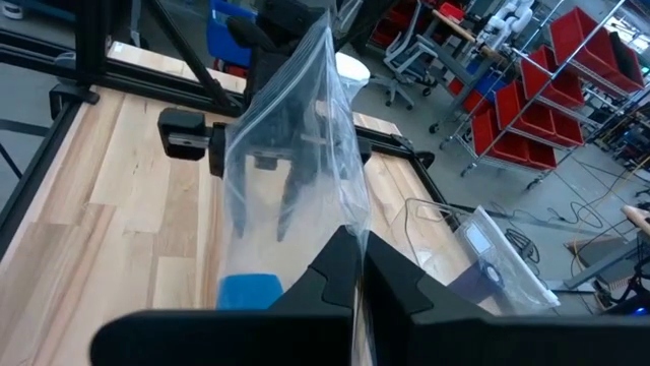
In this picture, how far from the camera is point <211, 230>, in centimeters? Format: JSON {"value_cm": 46.3}
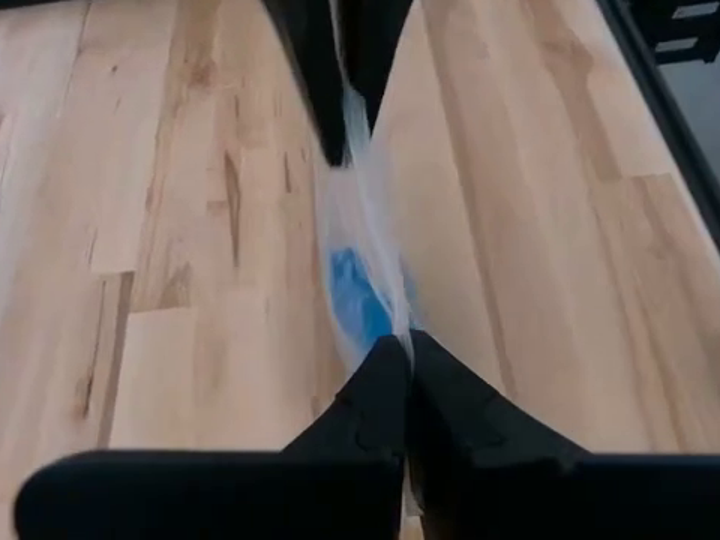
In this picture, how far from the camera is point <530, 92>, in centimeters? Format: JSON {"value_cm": 36.3}
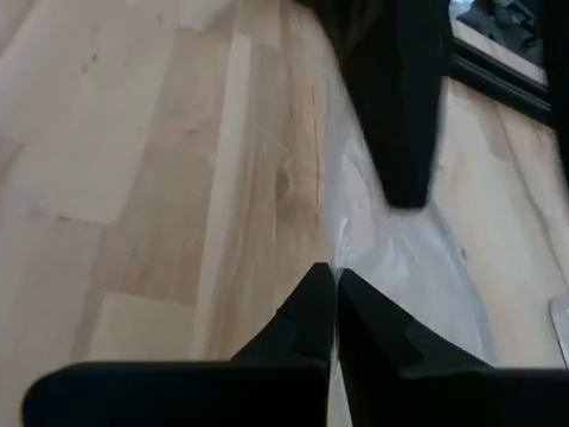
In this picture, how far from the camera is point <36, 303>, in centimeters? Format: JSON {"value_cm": 17.2}
